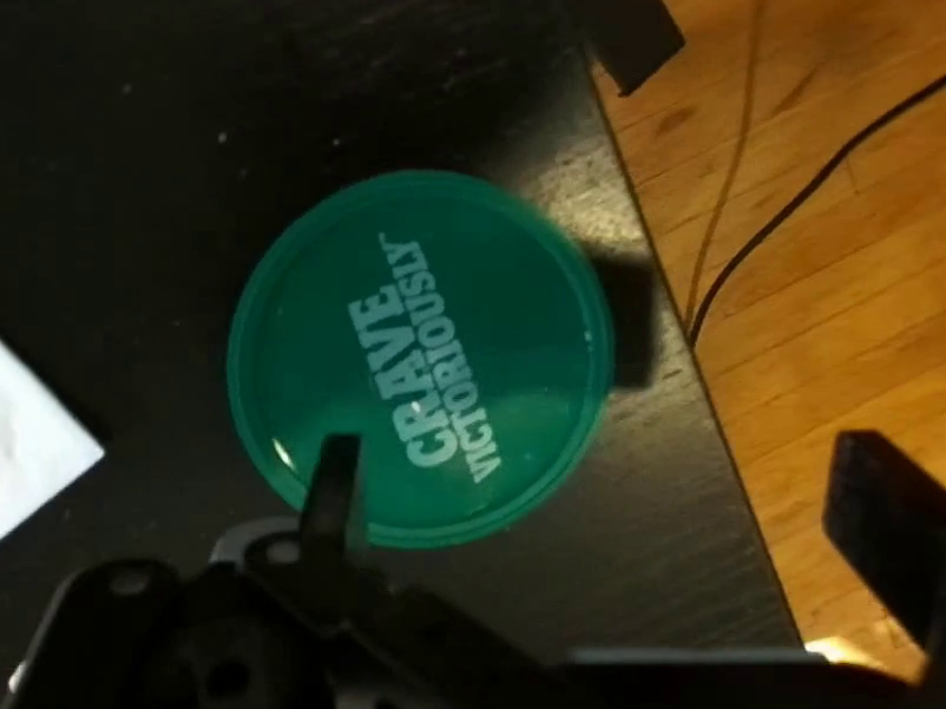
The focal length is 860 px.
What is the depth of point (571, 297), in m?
0.198
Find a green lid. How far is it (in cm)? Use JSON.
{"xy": [435, 354], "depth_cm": 19.9}
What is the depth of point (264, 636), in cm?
11.2
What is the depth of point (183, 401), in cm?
20.0
